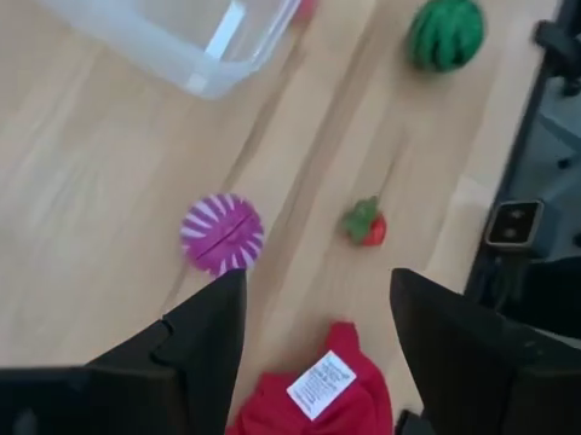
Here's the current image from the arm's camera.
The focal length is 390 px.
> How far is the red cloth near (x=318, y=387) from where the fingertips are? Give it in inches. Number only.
6.9
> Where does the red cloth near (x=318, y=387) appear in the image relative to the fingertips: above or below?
below
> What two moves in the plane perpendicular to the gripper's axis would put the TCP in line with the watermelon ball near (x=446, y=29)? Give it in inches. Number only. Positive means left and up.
-4.5, 3.7
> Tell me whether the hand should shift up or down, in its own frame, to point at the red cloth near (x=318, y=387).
down
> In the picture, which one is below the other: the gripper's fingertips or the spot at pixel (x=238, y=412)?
the spot at pixel (x=238, y=412)
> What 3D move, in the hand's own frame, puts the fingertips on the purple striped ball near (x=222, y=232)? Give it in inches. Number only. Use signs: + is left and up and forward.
2.0, -1.5, 5.4
